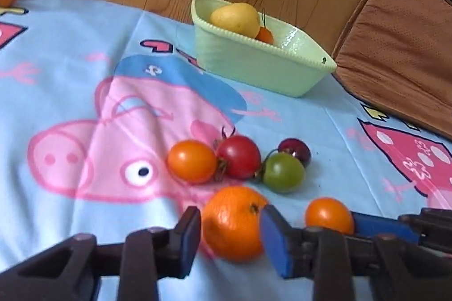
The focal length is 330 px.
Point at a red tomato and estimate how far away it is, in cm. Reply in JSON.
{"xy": [240, 157], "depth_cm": 22.4}
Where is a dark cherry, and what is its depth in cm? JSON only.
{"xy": [294, 148], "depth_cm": 25.8}
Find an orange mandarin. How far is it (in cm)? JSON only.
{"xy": [233, 213], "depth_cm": 16.1}
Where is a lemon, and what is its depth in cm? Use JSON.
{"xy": [235, 20], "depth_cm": 39.6}
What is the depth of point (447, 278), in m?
0.061
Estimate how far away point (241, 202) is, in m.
0.165
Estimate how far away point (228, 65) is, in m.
0.349
